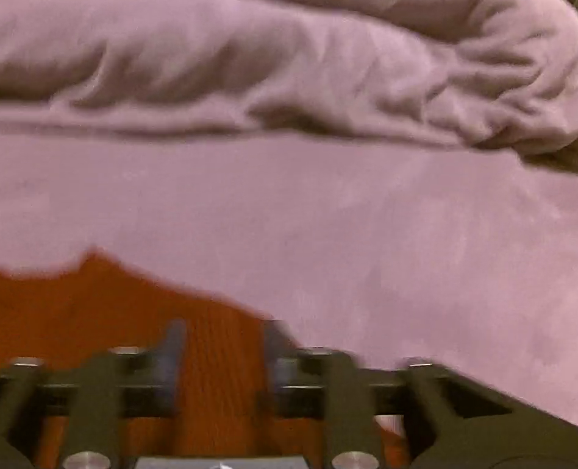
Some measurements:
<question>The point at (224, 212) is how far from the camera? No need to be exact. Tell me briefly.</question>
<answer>32cm.</answer>
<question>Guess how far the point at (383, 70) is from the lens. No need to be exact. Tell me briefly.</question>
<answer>43cm from the camera.</answer>
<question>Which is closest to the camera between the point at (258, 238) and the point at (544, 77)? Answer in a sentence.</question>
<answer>The point at (258, 238) sits closer.</answer>
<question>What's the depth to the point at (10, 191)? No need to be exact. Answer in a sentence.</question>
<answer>The point at (10, 191) sits about 30cm away.</answer>
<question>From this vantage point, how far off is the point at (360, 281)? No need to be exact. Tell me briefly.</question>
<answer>28cm.</answer>
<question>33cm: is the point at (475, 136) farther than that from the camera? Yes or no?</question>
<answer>Yes.</answer>
